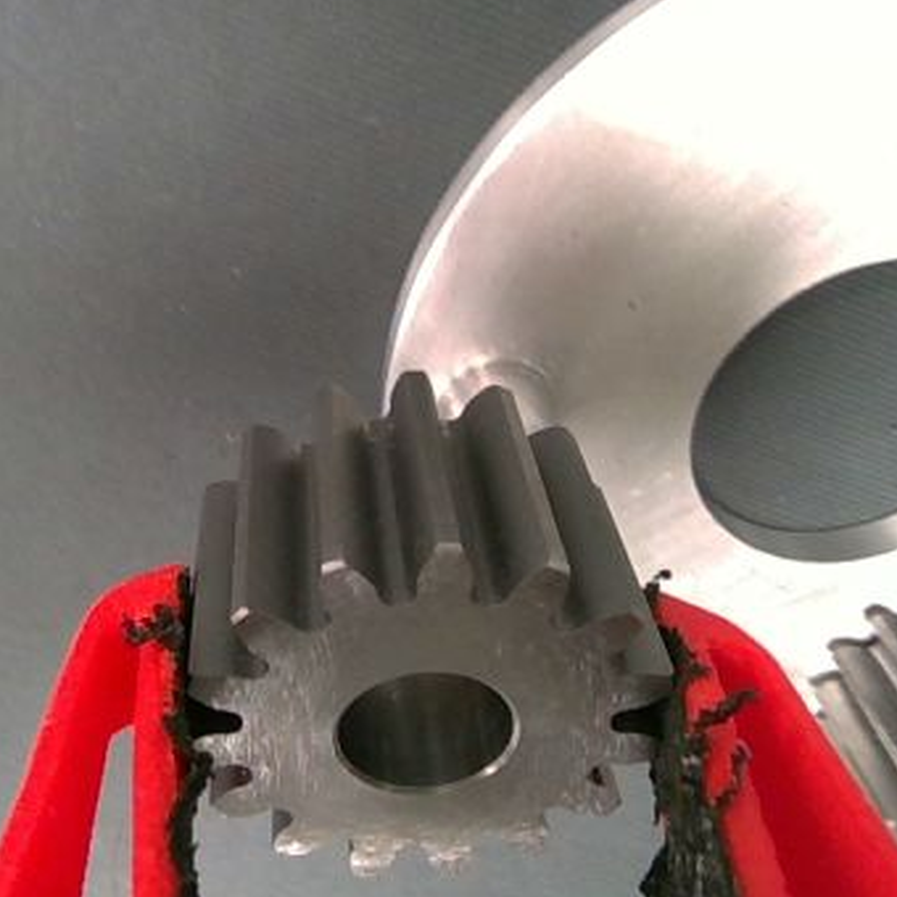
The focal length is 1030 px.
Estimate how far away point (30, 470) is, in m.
0.161
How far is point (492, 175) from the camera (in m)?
0.130
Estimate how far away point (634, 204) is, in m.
0.132
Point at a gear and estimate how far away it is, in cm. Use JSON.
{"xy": [423, 629], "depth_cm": 7.9}
